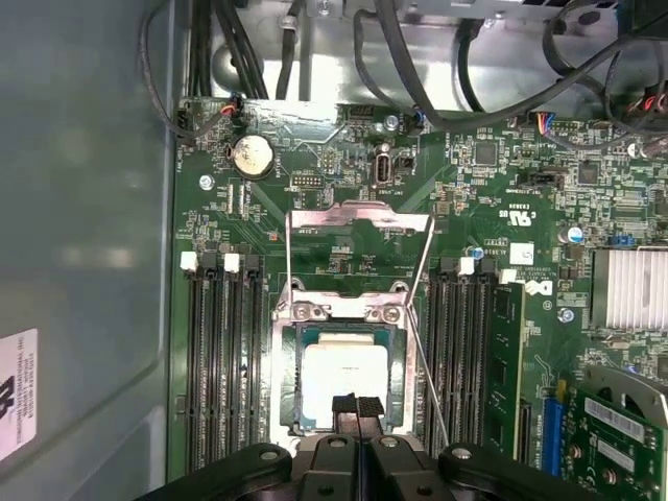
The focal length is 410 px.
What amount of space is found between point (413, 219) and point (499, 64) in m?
0.131

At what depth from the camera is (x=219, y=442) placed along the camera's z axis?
0.710 feet

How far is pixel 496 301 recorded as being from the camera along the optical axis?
0.703ft

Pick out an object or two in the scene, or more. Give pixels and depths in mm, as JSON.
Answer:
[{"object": "cpu", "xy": [344, 378], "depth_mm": 213}, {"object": "open socket", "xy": [285, 346], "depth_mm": 217}, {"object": "green motherboard", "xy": [344, 157], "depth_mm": 219}]

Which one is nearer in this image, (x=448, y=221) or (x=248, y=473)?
(x=248, y=473)

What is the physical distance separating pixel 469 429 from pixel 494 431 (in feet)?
0.049

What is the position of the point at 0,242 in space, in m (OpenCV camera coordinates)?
(-0.080, -0.003, 0.098)

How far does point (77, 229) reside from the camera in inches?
5.17

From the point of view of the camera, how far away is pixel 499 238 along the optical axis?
22.5 cm

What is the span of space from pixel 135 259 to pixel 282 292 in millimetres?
74

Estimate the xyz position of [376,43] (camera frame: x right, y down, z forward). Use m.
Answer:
(0.024, -0.121, 0.233)

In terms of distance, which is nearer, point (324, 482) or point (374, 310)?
point (324, 482)

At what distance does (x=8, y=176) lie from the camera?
100 millimetres

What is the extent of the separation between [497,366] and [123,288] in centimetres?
18.0

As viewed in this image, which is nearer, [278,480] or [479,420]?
[278,480]

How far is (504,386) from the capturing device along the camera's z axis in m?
0.204

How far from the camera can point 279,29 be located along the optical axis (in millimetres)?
232

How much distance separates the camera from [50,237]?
0.385ft
